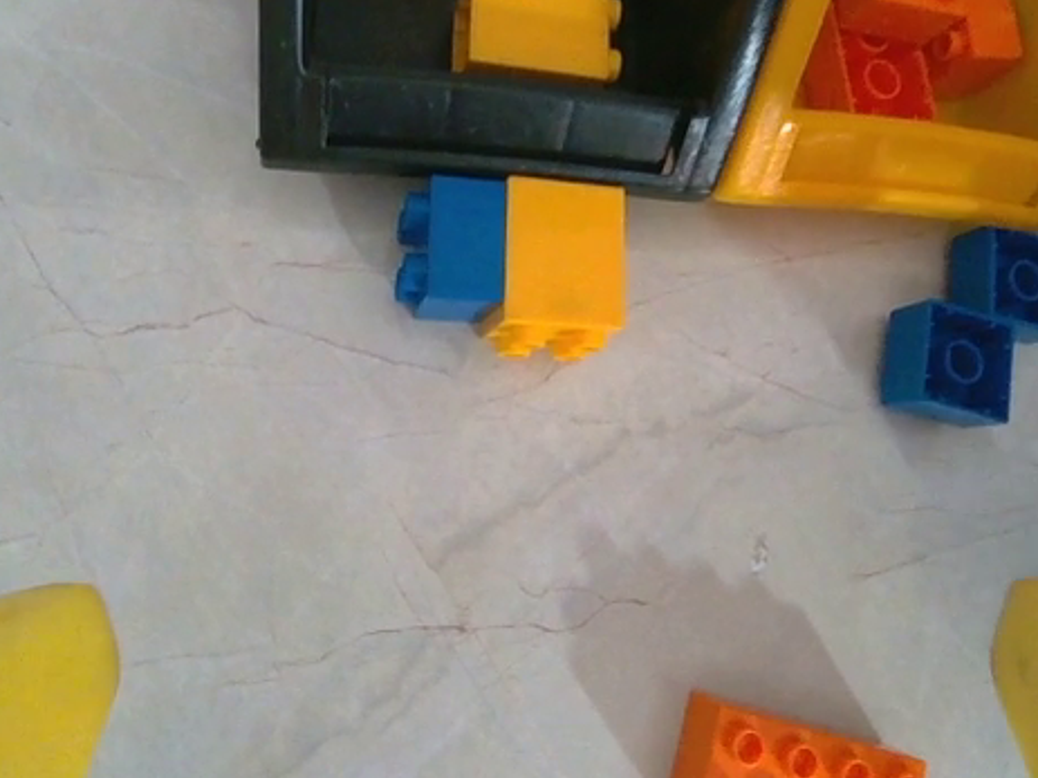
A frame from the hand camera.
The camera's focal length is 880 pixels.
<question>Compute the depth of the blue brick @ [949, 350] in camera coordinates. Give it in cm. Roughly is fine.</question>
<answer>I'd estimate 27 cm.</answer>
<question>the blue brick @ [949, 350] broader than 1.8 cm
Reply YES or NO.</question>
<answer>YES.</answer>
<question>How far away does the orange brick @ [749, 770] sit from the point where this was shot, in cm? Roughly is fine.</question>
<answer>The orange brick @ [749, 770] sits about 22 cm away.</answer>
